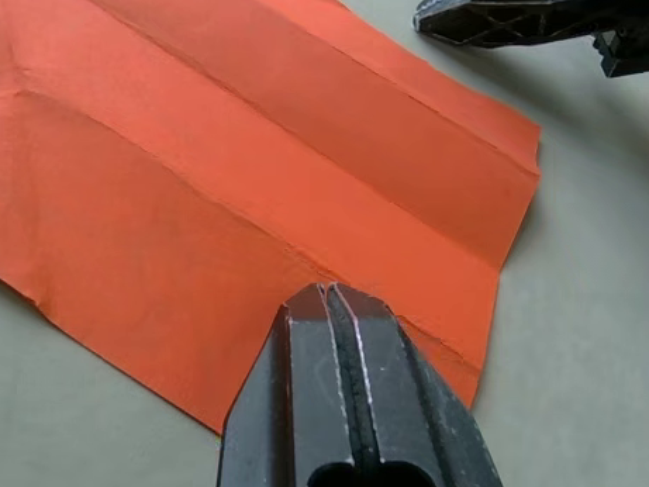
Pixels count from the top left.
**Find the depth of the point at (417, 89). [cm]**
about 14.7 cm

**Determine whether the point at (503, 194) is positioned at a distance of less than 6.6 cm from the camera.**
no

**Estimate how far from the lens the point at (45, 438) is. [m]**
about 0.077 m

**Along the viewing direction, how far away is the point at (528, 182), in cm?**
about 15.0 cm

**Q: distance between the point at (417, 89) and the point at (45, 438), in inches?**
about 4.6 in

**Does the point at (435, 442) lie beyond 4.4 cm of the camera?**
yes

